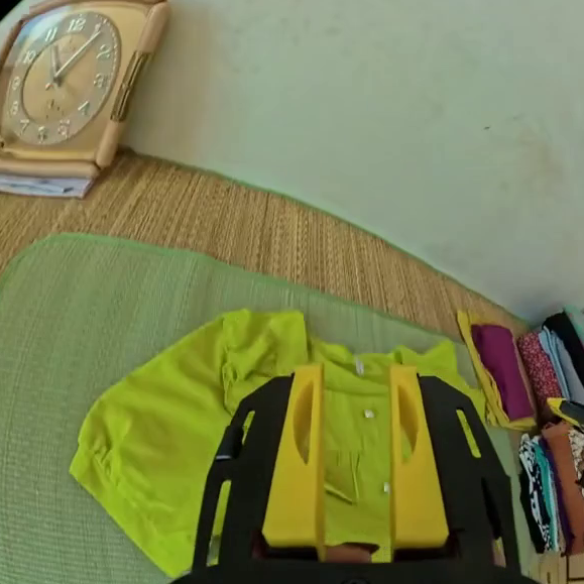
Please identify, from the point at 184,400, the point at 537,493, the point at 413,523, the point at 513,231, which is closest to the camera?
the point at 413,523

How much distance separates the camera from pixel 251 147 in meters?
0.618

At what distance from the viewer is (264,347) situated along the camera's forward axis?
0.410 meters

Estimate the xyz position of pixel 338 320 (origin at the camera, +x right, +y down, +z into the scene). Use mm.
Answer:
(89, 53, 548)

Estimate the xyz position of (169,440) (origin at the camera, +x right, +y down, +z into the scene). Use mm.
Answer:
(-160, 168, 307)

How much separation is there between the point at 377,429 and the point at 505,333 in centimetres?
71.4

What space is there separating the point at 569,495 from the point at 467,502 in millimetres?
860

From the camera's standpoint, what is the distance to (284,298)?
52.4 cm

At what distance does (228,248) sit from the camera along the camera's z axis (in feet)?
1.789

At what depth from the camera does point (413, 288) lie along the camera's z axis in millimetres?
733

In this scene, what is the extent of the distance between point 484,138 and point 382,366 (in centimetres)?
56.3

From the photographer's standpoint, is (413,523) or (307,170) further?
(307,170)

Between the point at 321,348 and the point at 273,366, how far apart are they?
10.3cm

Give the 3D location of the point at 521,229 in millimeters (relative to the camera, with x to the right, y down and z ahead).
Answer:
(672, -244, 692)

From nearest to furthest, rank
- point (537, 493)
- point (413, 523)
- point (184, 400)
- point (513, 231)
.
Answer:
point (413, 523) → point (184, 400) → point (537, 493) → point (513, 231)

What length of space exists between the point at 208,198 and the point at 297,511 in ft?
2.053

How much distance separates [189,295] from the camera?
446 millimetres

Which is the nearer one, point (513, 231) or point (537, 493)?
point (537, 493)

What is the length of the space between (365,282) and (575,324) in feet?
2.813

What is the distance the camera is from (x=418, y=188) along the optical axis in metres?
0.662

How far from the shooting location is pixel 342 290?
603 mm

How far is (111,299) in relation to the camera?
39.8cm
